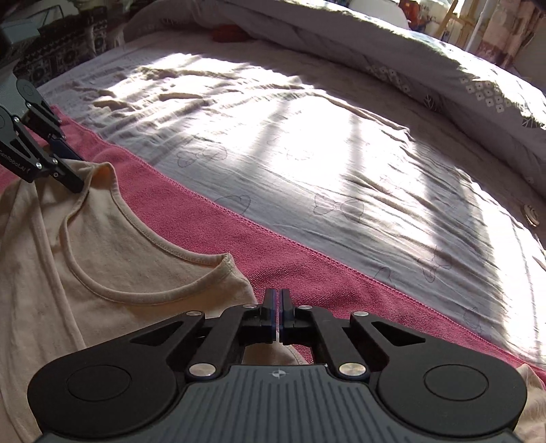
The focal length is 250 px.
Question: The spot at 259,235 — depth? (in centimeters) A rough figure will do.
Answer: 22 centimetres

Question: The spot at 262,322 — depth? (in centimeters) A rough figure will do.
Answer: 9 centimetres

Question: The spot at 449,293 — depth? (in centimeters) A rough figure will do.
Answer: 23 centimetres

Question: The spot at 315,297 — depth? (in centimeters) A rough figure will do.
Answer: 19 centimetres

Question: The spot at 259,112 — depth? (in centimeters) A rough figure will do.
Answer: 33 centimetres

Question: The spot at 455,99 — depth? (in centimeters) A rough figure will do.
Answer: 44 centimetres

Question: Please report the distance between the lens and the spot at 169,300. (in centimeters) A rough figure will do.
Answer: 16 centimetres

